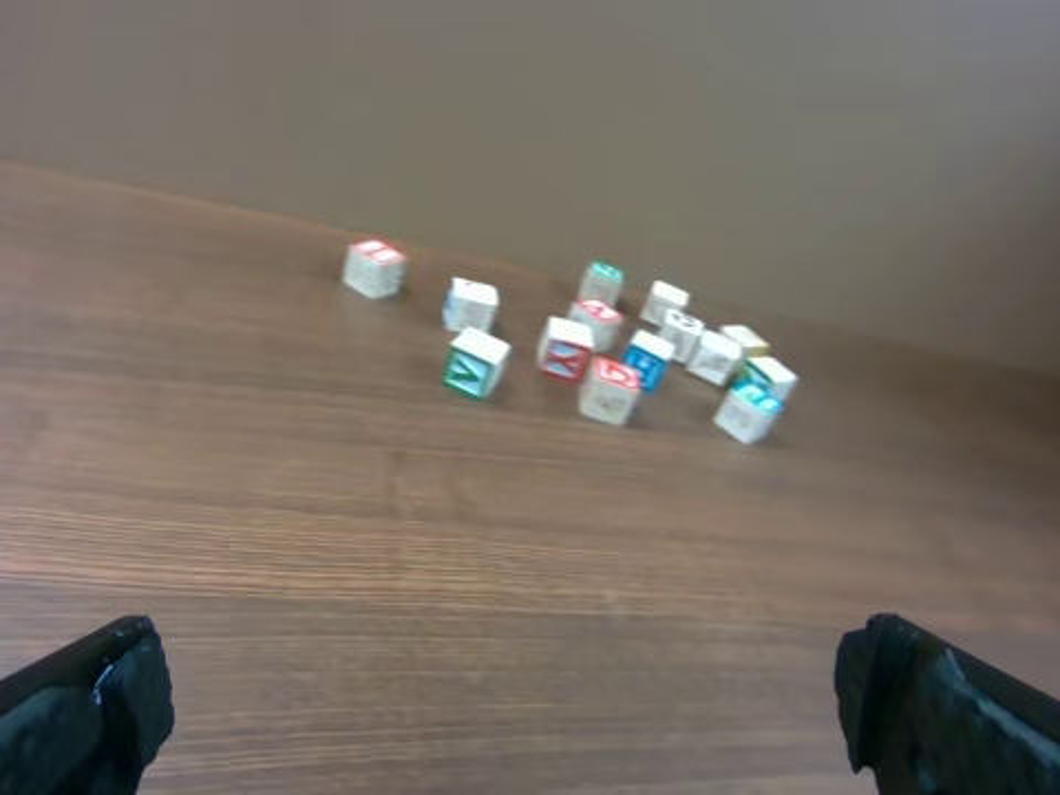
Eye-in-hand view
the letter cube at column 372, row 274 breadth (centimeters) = 4.3
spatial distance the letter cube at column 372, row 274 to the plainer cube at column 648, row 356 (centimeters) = 20.5
